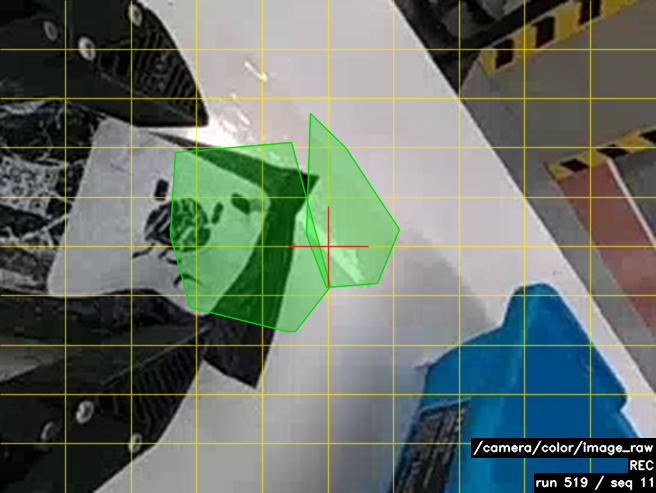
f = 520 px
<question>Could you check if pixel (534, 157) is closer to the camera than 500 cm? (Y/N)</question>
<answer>Y</answer>
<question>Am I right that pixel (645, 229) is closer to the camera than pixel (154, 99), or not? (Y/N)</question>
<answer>N</answer>
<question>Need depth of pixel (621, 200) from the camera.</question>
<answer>Approx. 314.4 cm</answer>
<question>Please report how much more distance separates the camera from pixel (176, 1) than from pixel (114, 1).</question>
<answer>Approx. 10.6 cm</answer>
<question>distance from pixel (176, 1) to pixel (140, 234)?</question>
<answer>Approx. 12.8 cm</answer>
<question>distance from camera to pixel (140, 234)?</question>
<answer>Approx. 17.8 cm</answer>
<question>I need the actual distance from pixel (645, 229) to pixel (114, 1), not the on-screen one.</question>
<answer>Approx. 396.5 cm</answer>
